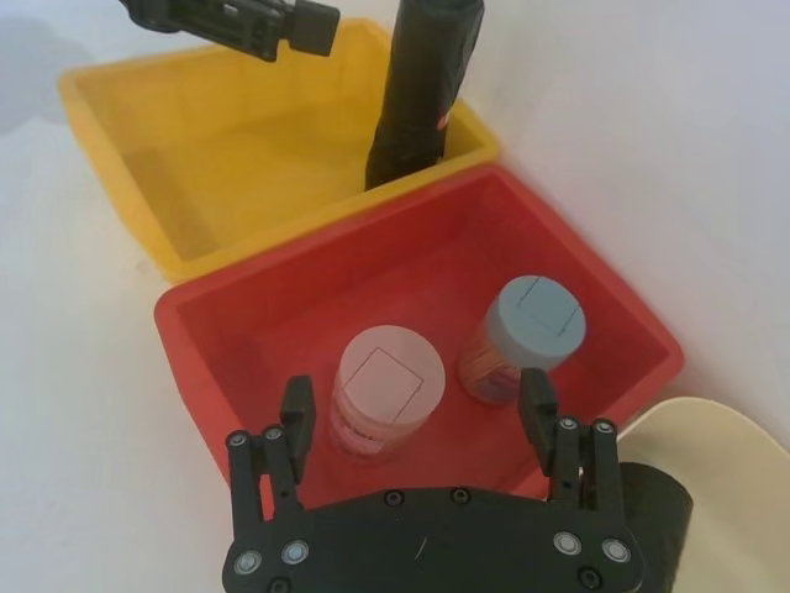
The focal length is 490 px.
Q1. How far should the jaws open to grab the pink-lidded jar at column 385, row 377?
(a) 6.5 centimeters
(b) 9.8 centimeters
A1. a

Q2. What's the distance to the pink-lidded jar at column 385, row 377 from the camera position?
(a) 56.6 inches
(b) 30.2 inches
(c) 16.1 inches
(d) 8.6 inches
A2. d

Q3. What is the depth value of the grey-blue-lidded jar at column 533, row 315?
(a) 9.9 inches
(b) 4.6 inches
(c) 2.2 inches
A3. a

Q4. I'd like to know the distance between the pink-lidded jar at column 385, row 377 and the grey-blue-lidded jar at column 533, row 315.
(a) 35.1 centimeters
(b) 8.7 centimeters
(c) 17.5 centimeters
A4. b

